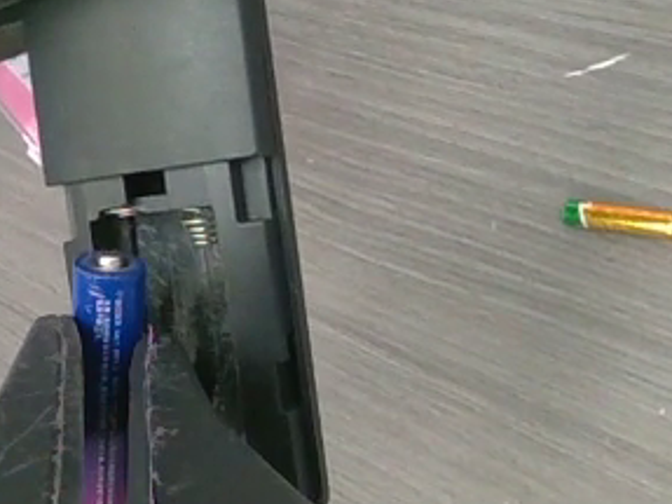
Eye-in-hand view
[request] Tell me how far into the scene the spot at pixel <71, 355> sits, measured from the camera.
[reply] 12.3 cm
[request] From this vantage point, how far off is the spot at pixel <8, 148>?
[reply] 55.3 cm
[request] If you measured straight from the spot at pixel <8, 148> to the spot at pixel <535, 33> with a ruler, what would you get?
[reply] 28.7 cm
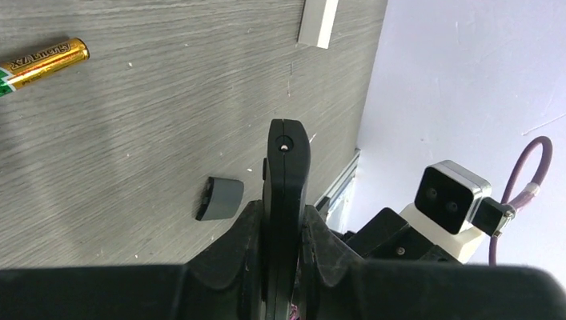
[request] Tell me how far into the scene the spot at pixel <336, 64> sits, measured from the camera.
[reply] 49.2 cm
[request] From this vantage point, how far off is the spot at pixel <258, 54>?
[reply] 30.1 cm
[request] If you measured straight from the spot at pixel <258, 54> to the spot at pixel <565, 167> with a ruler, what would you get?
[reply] 65.9 cm
